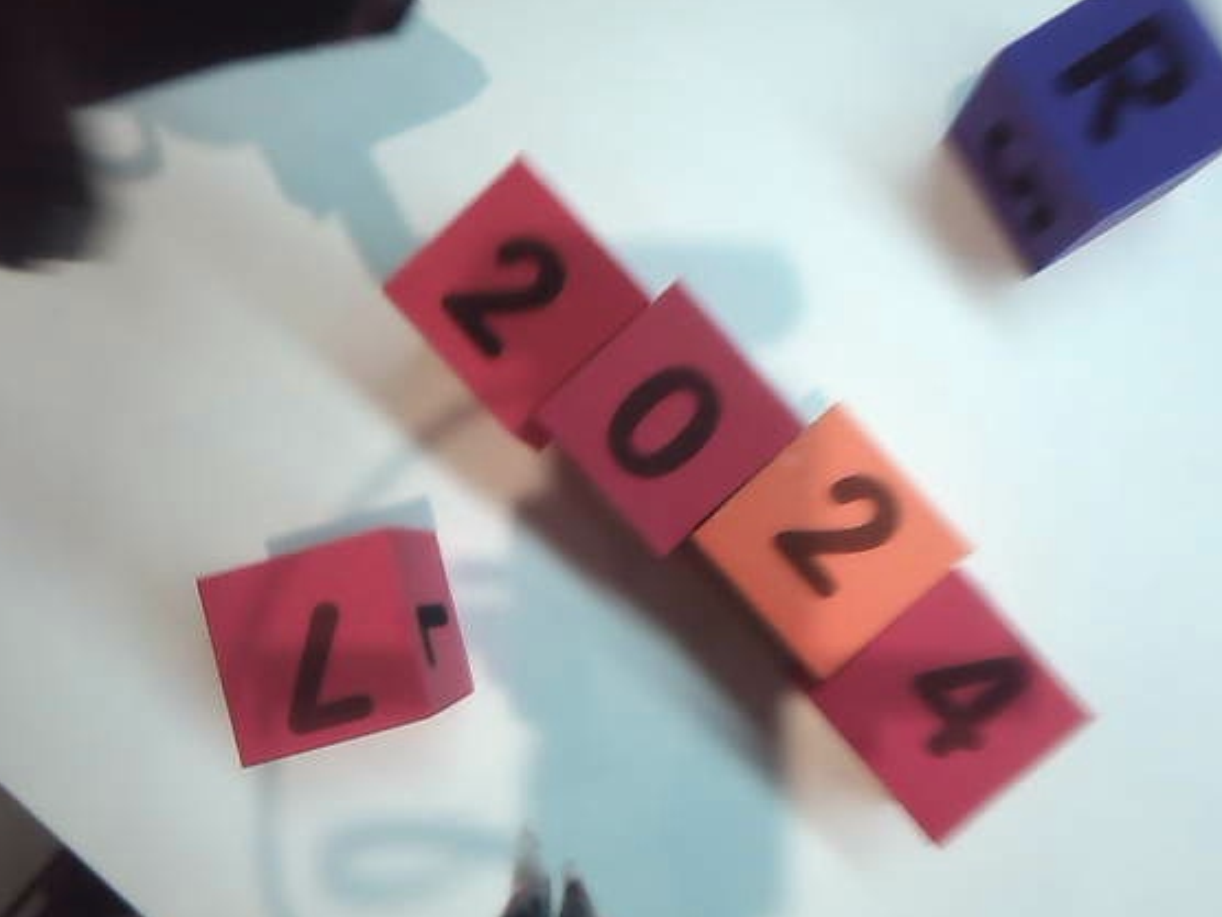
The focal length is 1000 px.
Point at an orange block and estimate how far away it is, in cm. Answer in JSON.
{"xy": [831, 542], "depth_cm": 25.2}
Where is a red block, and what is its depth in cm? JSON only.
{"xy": [337, 638], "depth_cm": 25.6}
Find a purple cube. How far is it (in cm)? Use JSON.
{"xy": [1095, 113], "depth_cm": 25.1}
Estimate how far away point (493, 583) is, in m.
0.31
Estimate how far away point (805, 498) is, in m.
0.25
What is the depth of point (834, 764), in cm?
30.1
